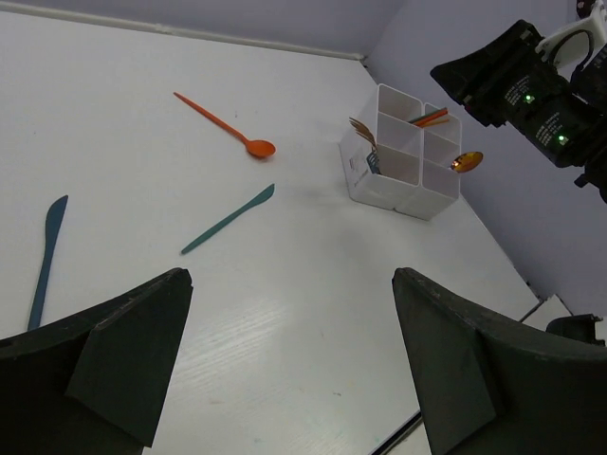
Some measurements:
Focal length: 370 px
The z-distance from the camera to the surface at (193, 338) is 37.8 cm.
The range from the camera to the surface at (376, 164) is 54.3 cm.
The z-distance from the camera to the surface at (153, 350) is 11.3 cm.
